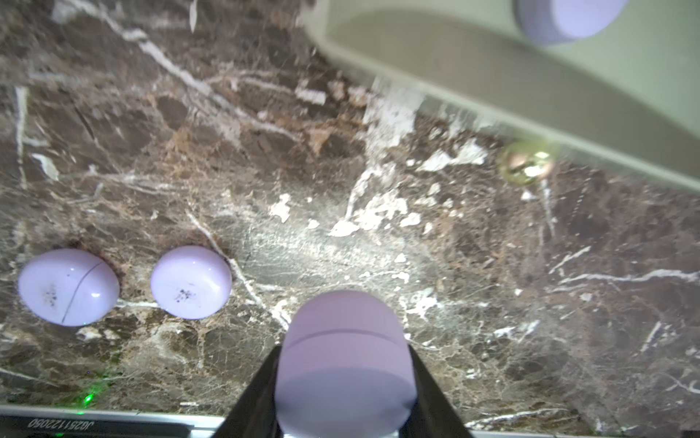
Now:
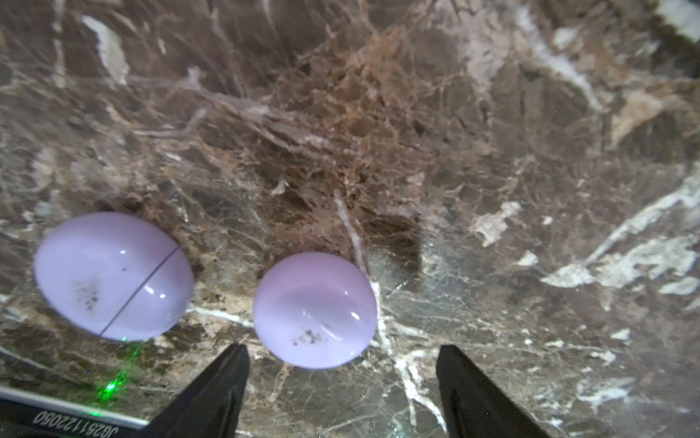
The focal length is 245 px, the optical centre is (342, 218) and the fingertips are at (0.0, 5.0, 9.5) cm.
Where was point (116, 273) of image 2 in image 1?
[64, 279]
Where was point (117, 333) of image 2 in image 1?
[71, 320]
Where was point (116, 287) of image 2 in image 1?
[65, 288]
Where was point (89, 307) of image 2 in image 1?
[52, 304]
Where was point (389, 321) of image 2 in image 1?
[252, 283]
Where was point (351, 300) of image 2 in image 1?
[205, 266]
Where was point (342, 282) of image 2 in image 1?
[199, 258]
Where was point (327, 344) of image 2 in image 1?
[196, 296]
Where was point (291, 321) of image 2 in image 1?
[171, 287]
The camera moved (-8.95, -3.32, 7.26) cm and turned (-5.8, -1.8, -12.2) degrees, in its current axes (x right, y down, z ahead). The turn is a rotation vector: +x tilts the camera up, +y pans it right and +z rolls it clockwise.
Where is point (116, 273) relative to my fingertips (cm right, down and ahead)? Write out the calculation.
In image 1: (64, 279)
Lens distortion: small
Corrected for the turn = (64, 279) rotated by (5.8, 1.8, 12.2) degrees = (79, 195)
Parallax in y = 195 - 273 = -78 px
Pixels from centre = 195 - 218 = -23 px
Depth = (focal length * move down - pixels from centre * move ahead) / parallax = (245 * (-3.32) - (-23) * 7.26) / (-78) = (-813.4 - (-166.98)) / (-78) = -646.42 / (-78) = 8.3 cm
Right of the camera ~ -7.6 cm
Down from the camera ~ 1.7 cm
From the fingertips = (right, down, depth) - fingertips = (-7.6, 1.7, 8.3) - (0.0, 5.0, 9.5) = (-7.6, -3.3, -1.2) cm
Between the fingers? no
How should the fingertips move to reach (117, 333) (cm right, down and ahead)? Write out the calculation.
In image 1: (71, 320)
Lens distortion: small
Corrected for the turn = (71, 320) rotated by (5.8, 1.8, 12.2) degrees = (82, 235)
Parallax in y = 235 - 333 = -98 px
Pixels from centre = 235 - 218 = 17 px
Depth = (focal length * move down - pixels from centre * move ahead) / parallax = (245 * (-3.32) - 17 * 7.26) / (-98) = (-813.4 - 123.42) / (-98) = -936.82 / (-98) = 9.6 cm
Right of the camera ~ -8.8 cm
Down from the camera ~ 4.2 cm
From the fingertips = (right, down, depth) - fingertips = (-8.8, 4.2, 9.6) - (0.0, 5.0, 9.5) = (-8.8, -0.8, 0.1) cm
Between the fingers? no
